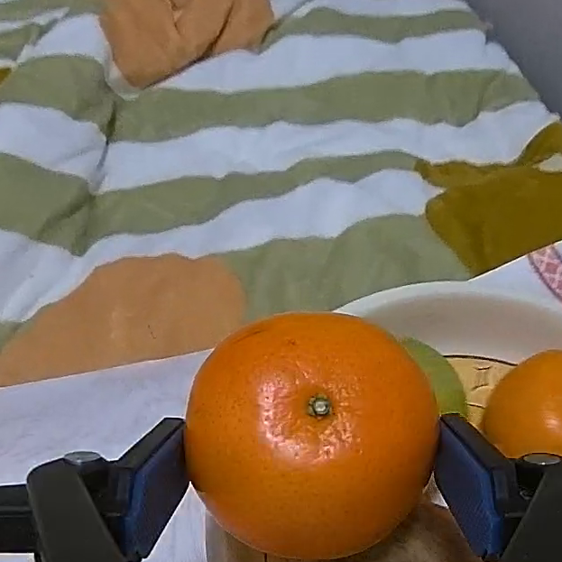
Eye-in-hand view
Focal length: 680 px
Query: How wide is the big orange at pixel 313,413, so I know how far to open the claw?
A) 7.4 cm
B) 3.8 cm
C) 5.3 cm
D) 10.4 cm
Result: C)
